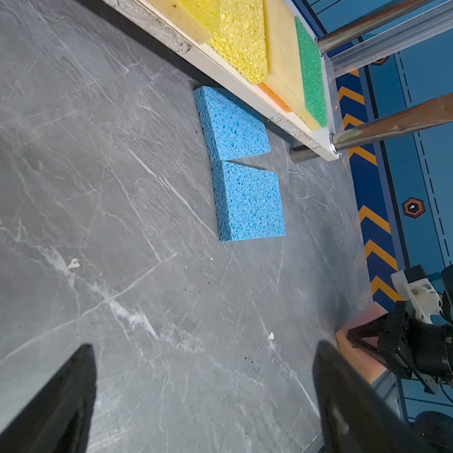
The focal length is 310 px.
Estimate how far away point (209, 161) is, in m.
0.32
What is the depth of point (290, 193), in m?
0.46
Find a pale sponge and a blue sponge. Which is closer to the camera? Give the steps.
Pale sponge: at (237, 41), depth: about 24.8 cm
Blue sponge: at (246, 188), depth: about 33.9 cm
Comparison: 24.8 < 33.9
Closer: pale sponge
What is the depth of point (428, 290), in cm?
40.3
